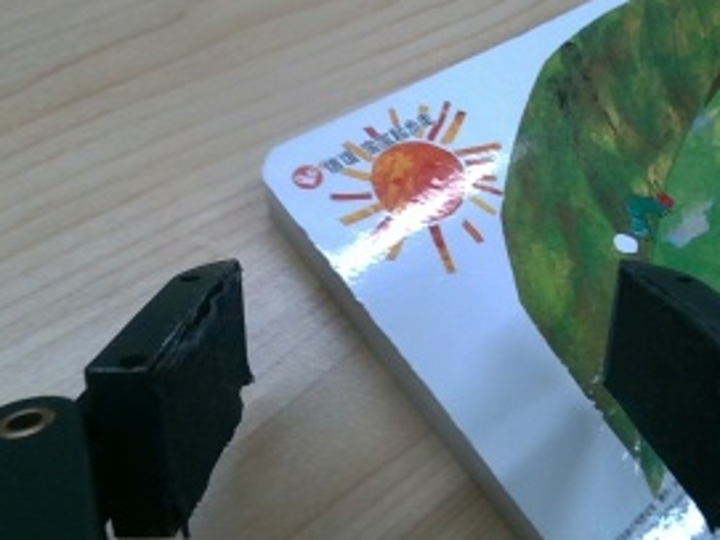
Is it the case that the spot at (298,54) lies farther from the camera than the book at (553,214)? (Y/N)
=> Y
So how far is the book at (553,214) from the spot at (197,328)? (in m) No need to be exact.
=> 0.09m
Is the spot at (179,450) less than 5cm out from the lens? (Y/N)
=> N
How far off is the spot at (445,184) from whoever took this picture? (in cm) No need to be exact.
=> 13cm
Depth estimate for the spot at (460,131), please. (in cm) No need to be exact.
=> 14cm
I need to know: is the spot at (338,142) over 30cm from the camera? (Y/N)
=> N
